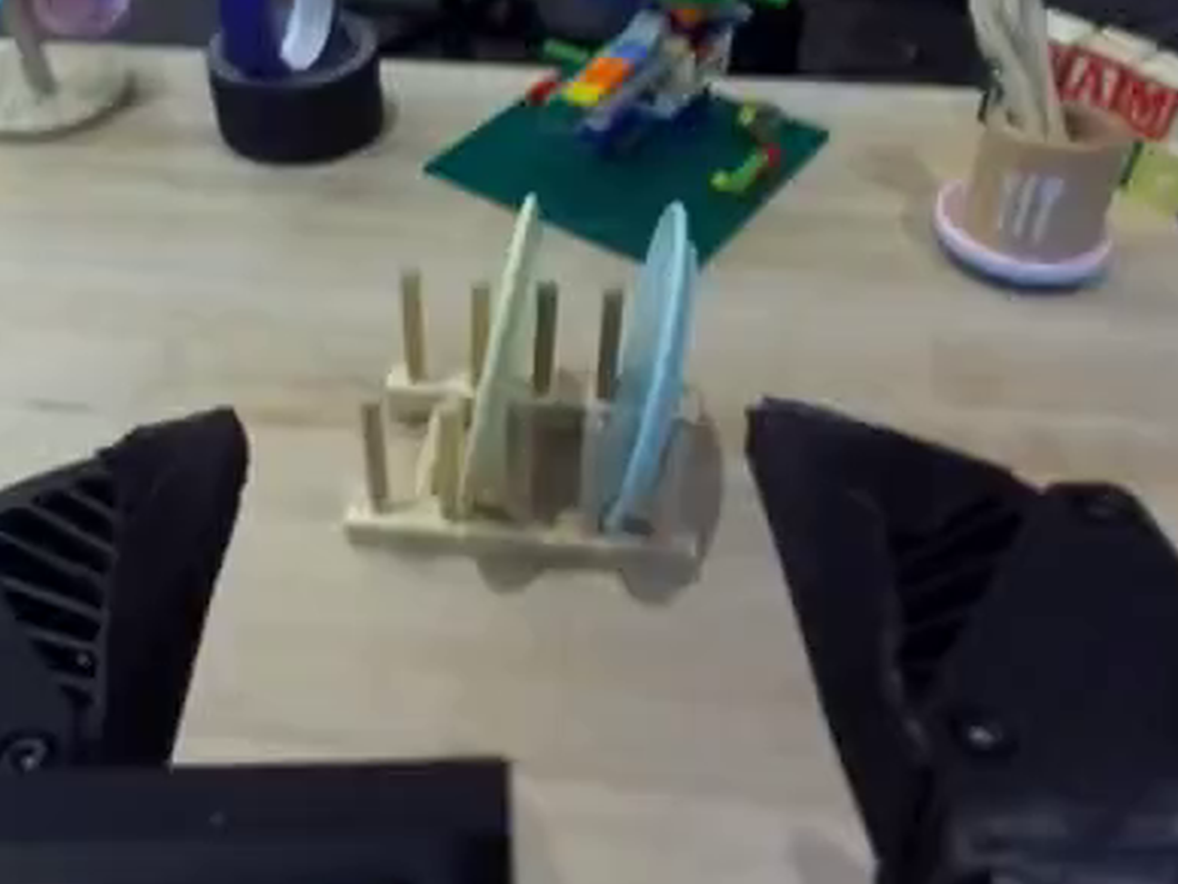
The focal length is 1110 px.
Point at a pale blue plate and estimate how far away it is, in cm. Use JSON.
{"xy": [642, 420], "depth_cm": 33.0}
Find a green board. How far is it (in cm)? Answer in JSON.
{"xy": [520, 159], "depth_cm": 59.3}
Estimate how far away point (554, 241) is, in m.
0.545
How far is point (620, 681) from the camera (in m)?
0.367
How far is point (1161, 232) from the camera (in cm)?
54.3
